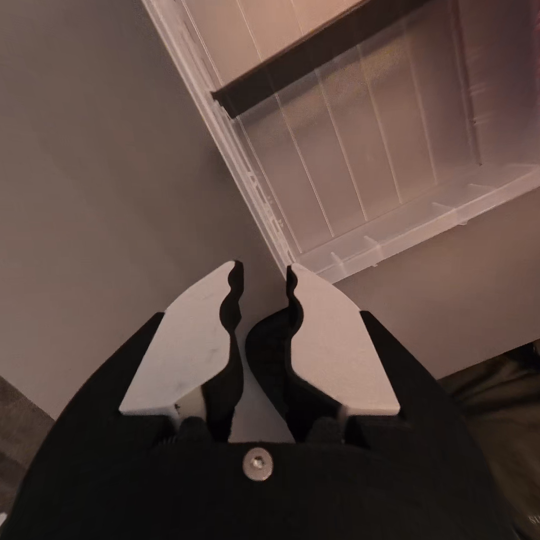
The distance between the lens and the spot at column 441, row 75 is 8.6 inches.
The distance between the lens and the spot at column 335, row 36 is 6.7 inches.
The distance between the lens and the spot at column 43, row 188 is 8.8 inches.
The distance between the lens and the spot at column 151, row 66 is 7.9 inches.
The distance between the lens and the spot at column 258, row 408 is 12.7 inches.
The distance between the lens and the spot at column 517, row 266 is 11.0 inches.
